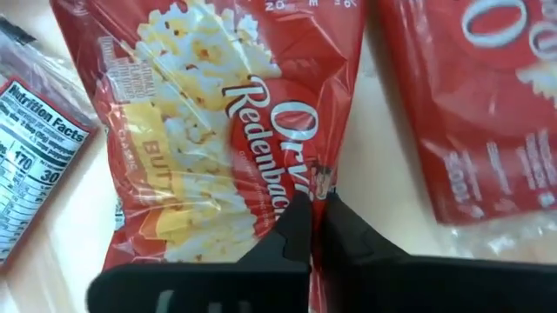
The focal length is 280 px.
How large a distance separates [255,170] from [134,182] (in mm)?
52

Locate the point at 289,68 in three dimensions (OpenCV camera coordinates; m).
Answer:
(0.004, -0.032, 0.102)

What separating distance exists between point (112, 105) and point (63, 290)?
0.113 m

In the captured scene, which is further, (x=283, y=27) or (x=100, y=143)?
(x=100, y=143)

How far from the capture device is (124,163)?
0.116m

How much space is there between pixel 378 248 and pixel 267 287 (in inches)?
1.55

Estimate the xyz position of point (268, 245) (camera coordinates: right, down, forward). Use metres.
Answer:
(-0.003, 0.021, 0.066)

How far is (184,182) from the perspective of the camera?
0.379ft

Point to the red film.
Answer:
[252, 113]

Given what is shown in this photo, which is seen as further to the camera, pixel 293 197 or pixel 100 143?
pixel 100 143

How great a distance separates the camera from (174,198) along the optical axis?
0.381ft

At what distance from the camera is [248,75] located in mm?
103

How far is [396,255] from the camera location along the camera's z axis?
0.060 metres

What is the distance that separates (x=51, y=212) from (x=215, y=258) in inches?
4.02

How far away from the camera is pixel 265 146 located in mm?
108

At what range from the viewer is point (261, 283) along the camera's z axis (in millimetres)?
34

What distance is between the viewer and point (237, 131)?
110mm
